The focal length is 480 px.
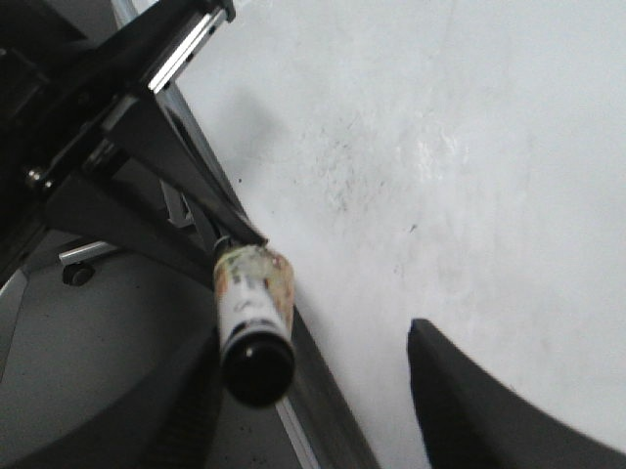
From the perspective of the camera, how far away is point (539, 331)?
0.18 metres

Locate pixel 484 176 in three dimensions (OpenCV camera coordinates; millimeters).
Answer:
(70, -20, 201)

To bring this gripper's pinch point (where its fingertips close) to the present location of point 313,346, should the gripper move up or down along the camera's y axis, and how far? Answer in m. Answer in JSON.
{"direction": "down", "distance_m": 0.030}

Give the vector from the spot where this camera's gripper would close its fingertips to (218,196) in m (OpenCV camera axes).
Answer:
(-0.037, -0.042, 0.061)

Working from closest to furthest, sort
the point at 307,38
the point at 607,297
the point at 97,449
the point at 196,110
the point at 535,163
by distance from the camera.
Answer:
the point at 97,449 < the point at 607,297 < the point at 535,163 < the point at 307,38 < the point at 196,110

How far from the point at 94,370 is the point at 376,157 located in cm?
119.0

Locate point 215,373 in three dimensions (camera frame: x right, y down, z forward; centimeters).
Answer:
(-2.1, 3.2, 10.2)

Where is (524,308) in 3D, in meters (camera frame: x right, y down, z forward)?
(0.079, 0.032, 0.183)

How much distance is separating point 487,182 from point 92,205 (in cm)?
15.4

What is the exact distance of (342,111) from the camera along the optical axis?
255 millimetres

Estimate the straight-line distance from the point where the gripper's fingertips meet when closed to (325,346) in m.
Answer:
0.12

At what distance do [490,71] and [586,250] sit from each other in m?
0.09

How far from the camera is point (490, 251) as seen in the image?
194 millimetres

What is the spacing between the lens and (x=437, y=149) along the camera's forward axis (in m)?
0.22

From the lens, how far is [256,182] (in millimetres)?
290

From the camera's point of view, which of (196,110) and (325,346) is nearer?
(325,346)

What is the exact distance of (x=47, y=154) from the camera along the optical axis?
0.575ft

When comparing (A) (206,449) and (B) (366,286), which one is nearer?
(A) (206,449)

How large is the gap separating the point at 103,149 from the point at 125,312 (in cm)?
118.6

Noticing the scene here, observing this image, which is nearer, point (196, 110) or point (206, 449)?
point (206, 449)

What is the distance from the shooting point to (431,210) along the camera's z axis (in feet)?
0.70

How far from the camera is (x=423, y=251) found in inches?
8.38

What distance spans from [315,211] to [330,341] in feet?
0.22

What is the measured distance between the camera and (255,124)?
0.984 ft

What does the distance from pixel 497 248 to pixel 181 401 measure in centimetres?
14.7

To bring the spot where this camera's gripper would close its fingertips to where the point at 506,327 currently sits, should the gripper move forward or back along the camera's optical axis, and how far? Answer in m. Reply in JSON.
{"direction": "forward", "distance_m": 0.068}

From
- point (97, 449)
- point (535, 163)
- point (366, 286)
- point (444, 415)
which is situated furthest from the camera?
point (366, 286)
